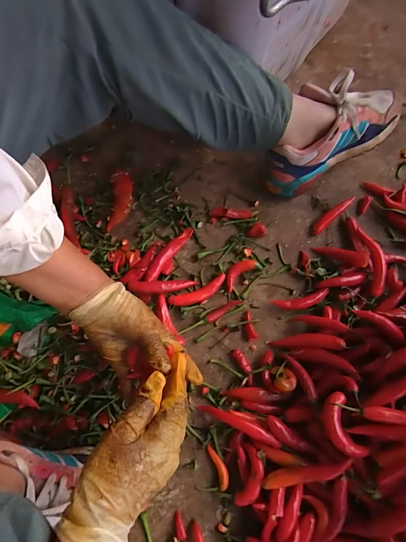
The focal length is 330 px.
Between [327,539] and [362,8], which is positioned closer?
[327,539]

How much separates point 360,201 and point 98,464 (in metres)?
0.526

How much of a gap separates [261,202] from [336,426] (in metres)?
0.337

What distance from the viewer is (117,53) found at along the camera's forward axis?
32.1 cm

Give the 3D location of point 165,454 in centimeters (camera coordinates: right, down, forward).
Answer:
(-3.2, 15.9, 28.6)

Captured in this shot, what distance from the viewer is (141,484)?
27.1 cm

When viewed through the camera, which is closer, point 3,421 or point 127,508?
point 127,508

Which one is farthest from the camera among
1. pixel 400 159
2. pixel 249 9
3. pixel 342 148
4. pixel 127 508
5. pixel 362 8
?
pixel 362 8

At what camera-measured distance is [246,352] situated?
0.483 meters

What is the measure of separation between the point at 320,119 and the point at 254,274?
0.787 feet

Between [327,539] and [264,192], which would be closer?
[327,539]

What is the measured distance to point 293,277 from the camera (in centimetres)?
50.9

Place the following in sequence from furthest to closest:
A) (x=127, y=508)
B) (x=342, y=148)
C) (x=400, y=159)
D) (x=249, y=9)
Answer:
(x=400, y=159)
(x=342, y=148)
(x=249, y=9)
(x=127, y=508)

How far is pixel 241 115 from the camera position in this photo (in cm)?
41.8

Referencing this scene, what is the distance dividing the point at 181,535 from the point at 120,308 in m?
0.297

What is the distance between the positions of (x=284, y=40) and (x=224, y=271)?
336mm

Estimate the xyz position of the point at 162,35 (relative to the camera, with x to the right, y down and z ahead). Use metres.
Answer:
(-0.041, -0.239, 0.336)

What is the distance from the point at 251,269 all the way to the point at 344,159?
0.777 feet

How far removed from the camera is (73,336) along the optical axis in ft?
1.471

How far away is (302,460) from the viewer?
413 mm

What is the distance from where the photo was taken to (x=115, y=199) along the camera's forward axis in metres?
0.543

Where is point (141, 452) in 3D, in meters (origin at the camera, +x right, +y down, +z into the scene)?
(-0.052, 0.152, 0.276)

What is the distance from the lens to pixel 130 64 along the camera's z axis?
0.330 meters
